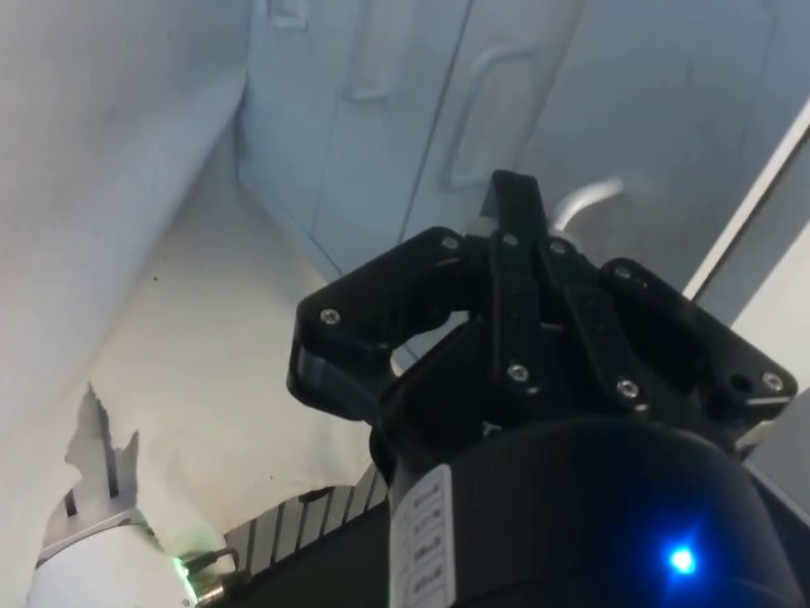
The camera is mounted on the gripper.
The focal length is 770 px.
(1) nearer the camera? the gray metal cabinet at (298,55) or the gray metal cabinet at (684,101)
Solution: Weighing the gray metal cabinet at (298,55) against the gray metal cabinet at (684,101) for camera distance, the nearer is the gray metal cabinet at (684,101).
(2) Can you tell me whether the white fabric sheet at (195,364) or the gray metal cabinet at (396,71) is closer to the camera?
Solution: Looking at the white fabric sheet at (195,364) and the gray metal cabinet at (396,71), what sits nearer the lens is the gray metal cabinet.
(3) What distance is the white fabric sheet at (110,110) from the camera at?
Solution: The distance from the camera to the white fabric sheet at (110,110) is 458mm.
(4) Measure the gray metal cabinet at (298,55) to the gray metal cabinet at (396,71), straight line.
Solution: The distance of the gray metal cabinet at (298,55) from the gray metal cabinet at (396,71) is about 92mm.
